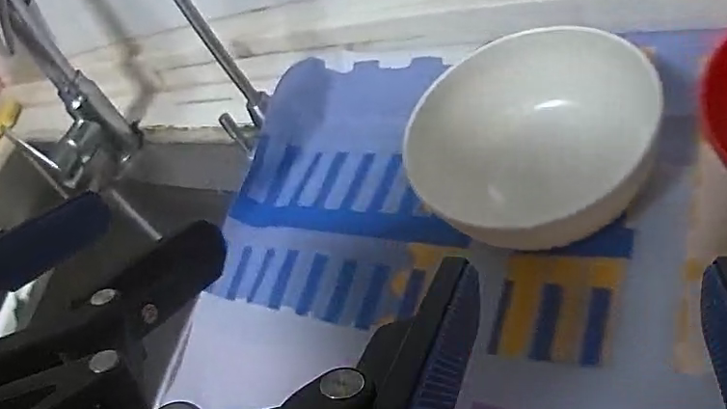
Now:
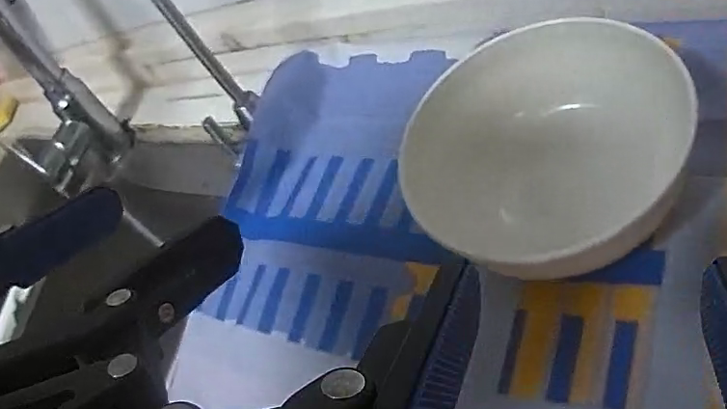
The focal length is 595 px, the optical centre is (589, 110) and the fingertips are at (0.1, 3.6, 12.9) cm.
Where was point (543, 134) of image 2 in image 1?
[529, 127]
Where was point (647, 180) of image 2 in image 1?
[619, 165]
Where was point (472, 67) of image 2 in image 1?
[466, 70]
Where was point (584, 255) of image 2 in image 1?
[564, 223]
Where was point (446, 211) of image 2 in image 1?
[443, 190]
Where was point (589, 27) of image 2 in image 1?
[571, 35]
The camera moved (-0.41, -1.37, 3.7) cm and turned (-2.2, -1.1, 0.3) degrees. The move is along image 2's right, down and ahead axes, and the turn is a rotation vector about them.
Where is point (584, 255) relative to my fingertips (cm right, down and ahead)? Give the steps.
Same point in image 1: (564, 223)
Lens distortion: small
Without the rotation = (564, 223) rotated by (2.2, 1.1, -0.3) degrees = (576, 200)
Shift in y = 200 − 255 = -55 px
Pixels from centre = 200 − 110 = 90 px
Depth = (focal length × move down − pixels from centre × move ahead) ÷ shift = (595 × (-1.37) − 90 × 3.7) ÷ (-55) = (-815.15 − 333) ÷ (-55) = -1148.15 ÷ (-55) = 20.9 cm
Right of the camera = (x − centre x) × depth ÷ focal length = (584 − 589) × 20.9 ÷ 595 = -0.2 cm
Down from the camera = (y − centre y) × depth ÷ focal length = (255 − 110) × 20.9 ÷ 595 = 5.1 cm
From the fingertips = (right, down, depth) − fingertips = (-0.2, 5.1, 20.9) − (0.1, 3.6, 12.9) = (-0.3, 1.5, 8.0) cm
Between the fingers? no
